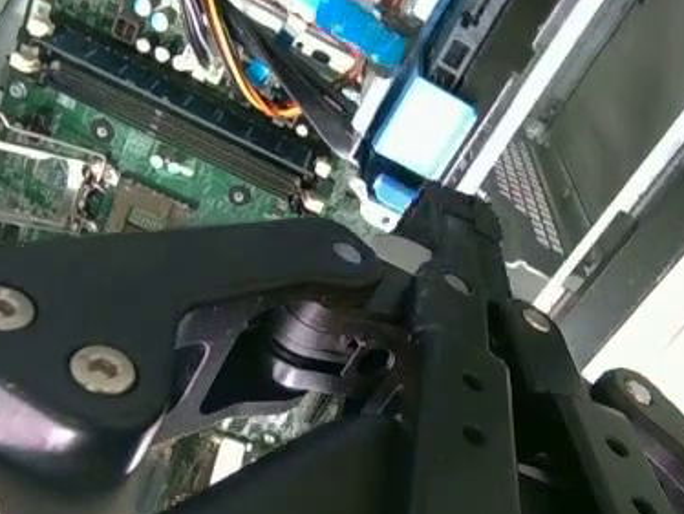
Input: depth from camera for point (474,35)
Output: Roughly 21 cm
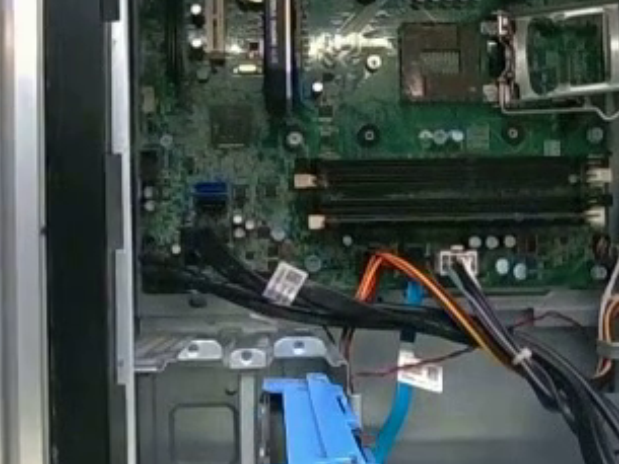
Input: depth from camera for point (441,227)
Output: Roughly 41 cm
